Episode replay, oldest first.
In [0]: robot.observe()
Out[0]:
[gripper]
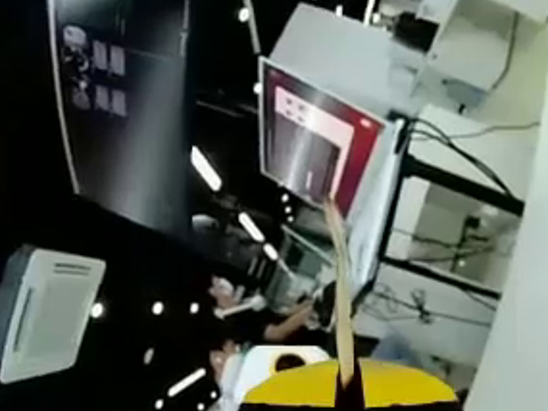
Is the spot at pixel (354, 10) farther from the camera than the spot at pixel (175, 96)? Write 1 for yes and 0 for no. 1
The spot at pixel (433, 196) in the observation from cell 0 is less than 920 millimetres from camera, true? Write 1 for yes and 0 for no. 0
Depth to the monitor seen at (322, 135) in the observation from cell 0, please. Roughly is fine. 676 millimetres
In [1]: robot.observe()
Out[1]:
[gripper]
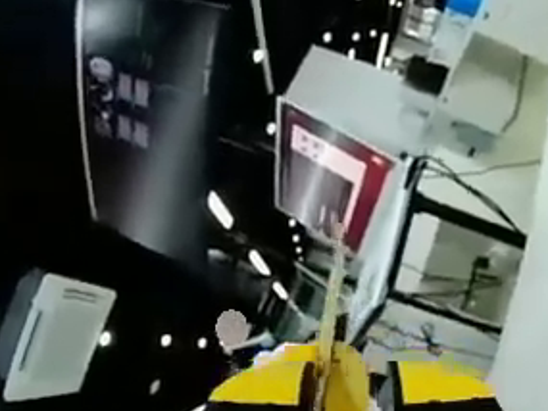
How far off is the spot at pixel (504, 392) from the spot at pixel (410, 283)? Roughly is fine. 1524 millimetres
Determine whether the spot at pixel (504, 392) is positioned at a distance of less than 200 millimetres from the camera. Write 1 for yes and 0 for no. 0
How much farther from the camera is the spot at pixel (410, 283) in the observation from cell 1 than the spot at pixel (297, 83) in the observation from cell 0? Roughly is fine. 1208 millimetres
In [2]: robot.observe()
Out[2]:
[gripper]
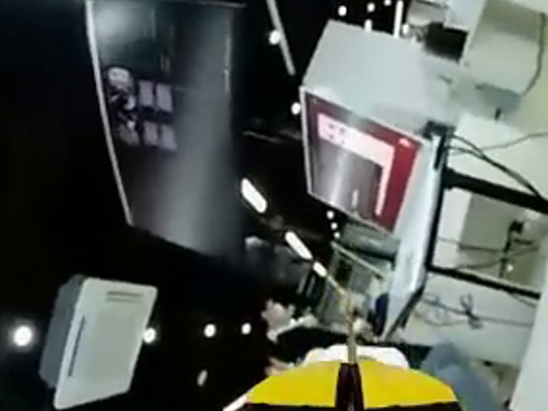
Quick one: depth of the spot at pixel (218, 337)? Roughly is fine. 5093 millimetres
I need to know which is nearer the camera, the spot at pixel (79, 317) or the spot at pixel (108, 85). The spot at pixel (108, 85)
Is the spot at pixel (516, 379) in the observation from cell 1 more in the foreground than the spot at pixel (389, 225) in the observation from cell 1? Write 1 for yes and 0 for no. 1
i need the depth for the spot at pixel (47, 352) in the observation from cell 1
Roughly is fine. 2325 millimetres
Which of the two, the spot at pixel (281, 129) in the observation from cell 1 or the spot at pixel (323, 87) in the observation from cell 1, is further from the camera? The spot at pixel (323, 87) in the observation from cell 1
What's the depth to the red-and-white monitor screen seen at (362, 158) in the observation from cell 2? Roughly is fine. 714 millimetres
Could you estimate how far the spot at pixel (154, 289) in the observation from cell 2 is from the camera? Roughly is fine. 3002 millimetres
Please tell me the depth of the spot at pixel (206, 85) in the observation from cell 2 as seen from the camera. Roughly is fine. 682 millimetres
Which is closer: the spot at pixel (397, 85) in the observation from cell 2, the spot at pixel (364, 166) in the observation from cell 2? The spot at pixel (364, 166) in the observation from cell 2
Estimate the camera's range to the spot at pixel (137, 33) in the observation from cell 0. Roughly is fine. 609 millimetres
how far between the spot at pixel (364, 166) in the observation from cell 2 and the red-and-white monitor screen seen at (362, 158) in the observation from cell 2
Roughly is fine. 23 millimetres
